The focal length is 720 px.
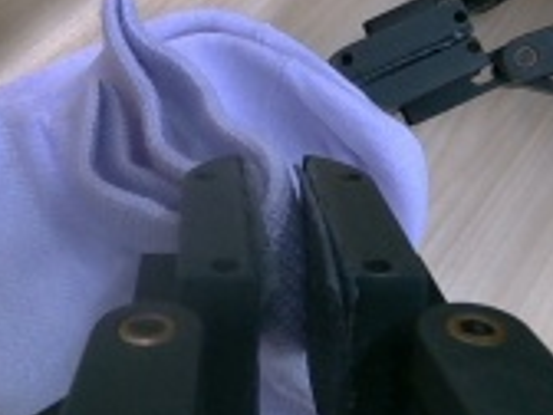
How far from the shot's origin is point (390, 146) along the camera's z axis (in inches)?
5.89

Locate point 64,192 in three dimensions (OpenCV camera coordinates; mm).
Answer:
(-38, -3, 124)

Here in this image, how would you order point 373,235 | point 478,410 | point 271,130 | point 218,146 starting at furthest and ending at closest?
point 271,130 > point 218,146 > point 373,235 > point 478,410

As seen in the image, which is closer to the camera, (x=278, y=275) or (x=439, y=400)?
(x=439, y=400)

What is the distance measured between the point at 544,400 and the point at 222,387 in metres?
0.032

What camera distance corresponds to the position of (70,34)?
0.156 metres

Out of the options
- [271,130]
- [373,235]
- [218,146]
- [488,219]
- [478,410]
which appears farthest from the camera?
[488,219]

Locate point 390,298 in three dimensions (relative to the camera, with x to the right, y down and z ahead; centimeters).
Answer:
(1.2, 1.0, 7.9)

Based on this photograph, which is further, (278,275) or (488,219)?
(488,219)

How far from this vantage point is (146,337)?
6.8cm

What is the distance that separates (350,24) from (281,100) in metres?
0.066

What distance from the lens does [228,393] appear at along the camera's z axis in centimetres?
7.8

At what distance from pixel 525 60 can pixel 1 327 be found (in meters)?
0.126

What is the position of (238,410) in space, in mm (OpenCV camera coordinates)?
(-4, 22, 78)

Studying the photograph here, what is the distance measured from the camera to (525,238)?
0.228 m

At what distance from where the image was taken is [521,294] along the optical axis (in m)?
0.223

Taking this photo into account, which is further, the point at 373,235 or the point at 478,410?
the point at 373,235

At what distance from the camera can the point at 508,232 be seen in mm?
224

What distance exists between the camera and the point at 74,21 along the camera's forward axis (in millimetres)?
157

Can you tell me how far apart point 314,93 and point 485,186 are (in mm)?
93

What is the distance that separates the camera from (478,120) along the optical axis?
225mm

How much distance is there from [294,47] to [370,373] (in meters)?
0.094

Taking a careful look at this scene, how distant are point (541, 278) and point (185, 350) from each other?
18.6cm
